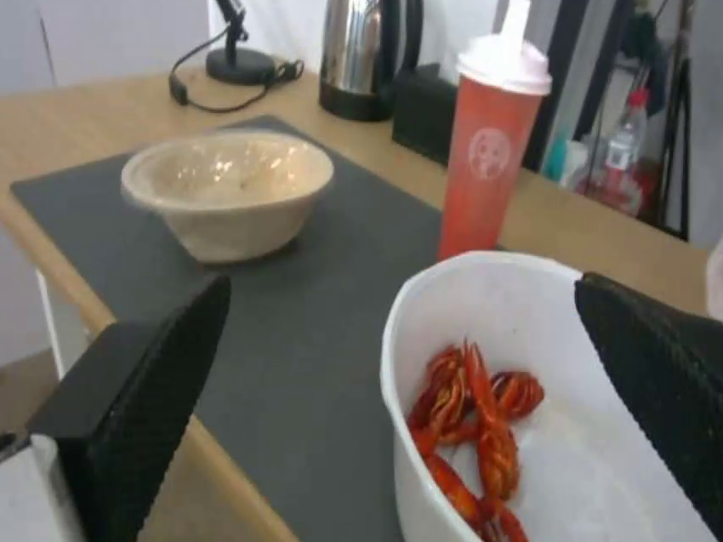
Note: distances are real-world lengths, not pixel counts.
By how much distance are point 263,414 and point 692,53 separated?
8.989ft

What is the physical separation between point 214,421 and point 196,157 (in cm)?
25.0

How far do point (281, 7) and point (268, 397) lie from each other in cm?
92.5

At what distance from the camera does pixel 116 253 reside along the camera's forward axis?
429 mm

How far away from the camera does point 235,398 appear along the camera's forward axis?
32.5cm

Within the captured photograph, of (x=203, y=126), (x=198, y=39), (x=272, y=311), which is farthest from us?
(x=198, y=39)

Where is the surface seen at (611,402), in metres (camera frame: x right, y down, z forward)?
(0.196, 0.078, 0.318)

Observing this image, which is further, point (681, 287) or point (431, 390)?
point (681, 287)

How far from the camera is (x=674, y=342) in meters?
0.08

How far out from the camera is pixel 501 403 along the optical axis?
0.33 meters

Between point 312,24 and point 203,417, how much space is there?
0.87 metres

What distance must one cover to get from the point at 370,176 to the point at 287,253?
223 millimetres

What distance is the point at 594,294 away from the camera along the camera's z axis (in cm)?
10.7

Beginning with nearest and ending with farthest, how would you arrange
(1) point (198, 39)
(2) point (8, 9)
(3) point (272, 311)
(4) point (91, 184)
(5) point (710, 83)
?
(3) point (272, 311) → (4) point (91, 184) → (2) point (8, 9) → (1) point (198, 39) → (5) point (710, 83)

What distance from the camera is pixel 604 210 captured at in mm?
701

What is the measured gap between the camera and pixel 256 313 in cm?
39.7

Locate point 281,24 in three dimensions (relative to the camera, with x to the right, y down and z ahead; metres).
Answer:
(-0.202, -0.471, 1.063)

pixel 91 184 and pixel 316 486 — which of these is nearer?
pixel 316 486

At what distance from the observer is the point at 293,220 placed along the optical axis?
1.432 ft

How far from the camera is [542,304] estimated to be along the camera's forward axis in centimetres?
34.2

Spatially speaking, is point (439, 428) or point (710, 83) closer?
point (439, 428)

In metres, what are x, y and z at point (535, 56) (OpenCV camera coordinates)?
(0.157, -0.145, 0.372)

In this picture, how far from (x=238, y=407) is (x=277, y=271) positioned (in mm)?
147
